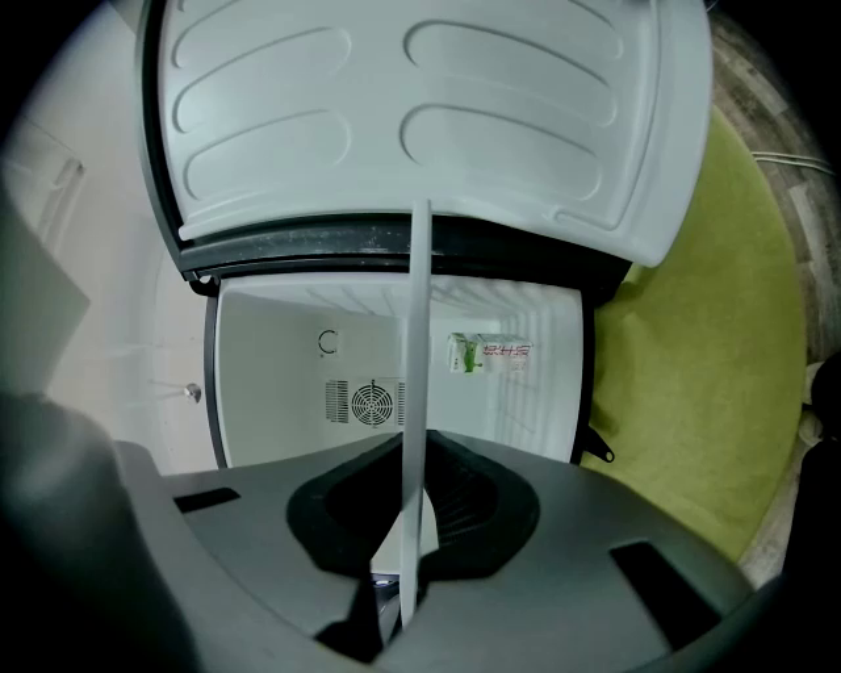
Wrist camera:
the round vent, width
~8.2 centimetres
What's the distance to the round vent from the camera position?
~36.3 centimetres
